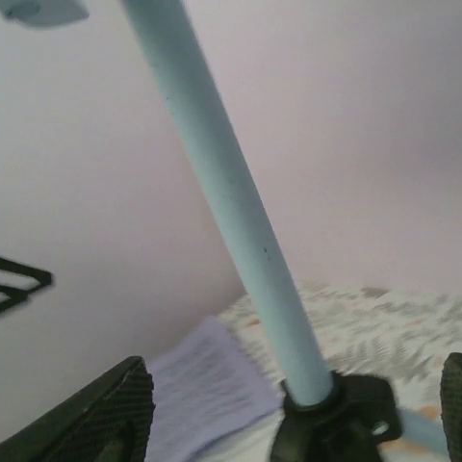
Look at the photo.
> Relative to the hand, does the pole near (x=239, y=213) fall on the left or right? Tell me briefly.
That's left.
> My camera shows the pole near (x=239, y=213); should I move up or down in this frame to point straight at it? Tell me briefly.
Move the hand up.
